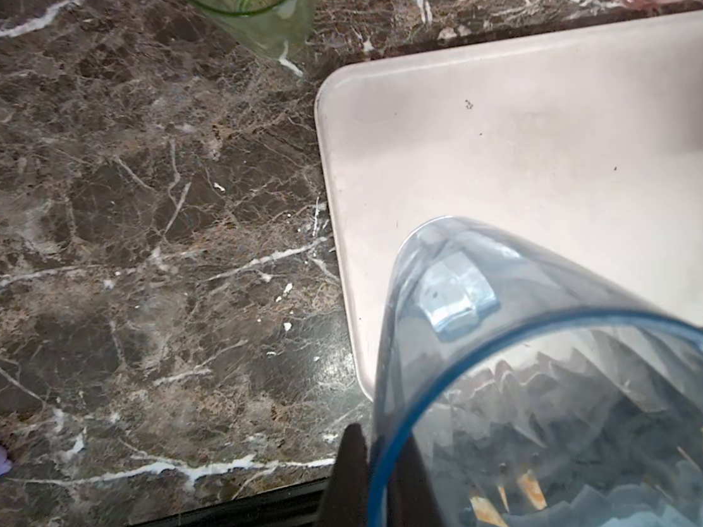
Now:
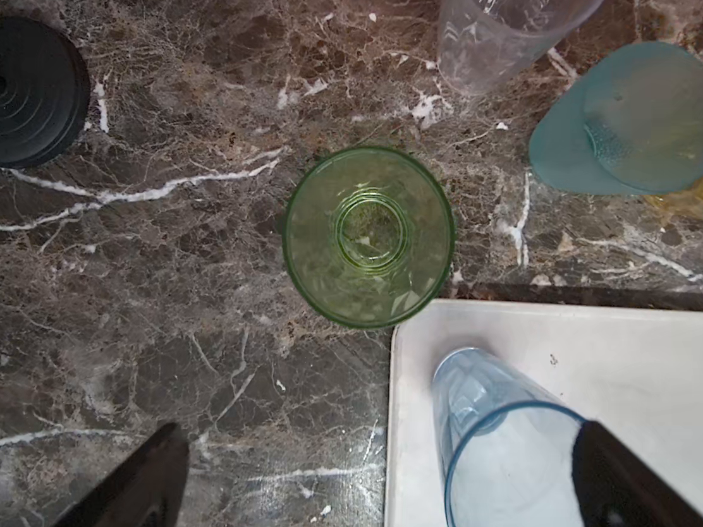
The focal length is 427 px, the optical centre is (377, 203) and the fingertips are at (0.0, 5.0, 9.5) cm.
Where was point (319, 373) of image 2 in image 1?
[254, 167]
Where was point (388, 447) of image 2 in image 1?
[333, 218]
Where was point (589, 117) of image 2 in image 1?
out of view
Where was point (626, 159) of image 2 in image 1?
out of view
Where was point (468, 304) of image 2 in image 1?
[378, 65]
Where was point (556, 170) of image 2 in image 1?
out of view
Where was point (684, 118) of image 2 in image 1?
out of view
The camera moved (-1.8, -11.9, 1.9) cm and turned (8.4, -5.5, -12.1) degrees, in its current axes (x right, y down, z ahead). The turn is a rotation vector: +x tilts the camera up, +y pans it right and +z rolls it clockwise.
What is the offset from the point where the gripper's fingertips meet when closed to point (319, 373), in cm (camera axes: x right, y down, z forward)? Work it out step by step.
Same point in image 1: (254, 167)
Lens distortion: small, but non-square pixels can throw off triangulation
Estimated depth ≈ 33.7 cm
Right of the camera ≈ -4.6 cm
Down from the camera ≈ 12.6 cm
From the fingertips = (right, down, depth) − fingertips = (-4.6, 12.6, 33.7) − (0.0, 5.0, 9.5) = (-4.6, 7.6, 24.2) cm
Would closing now pinch that exact spot? no
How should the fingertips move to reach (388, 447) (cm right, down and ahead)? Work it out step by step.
Same point in image 1: (333, 218)
Lens distortion: small, but non-square pixels can throw off triangulation
Estimated depth ≈ 32.0 cm
Right of the camera ≈ 0.8 cm
Down from the camera ≈ 17.2 cm
From the fingertips = (right, down, depth) − fingertips = (0.8, 17.2, 32.0) − (0.0, 5.0, 9.5) = (0.8, 12.2, 22.5) cm
Would closing now pinch that exact spot? no
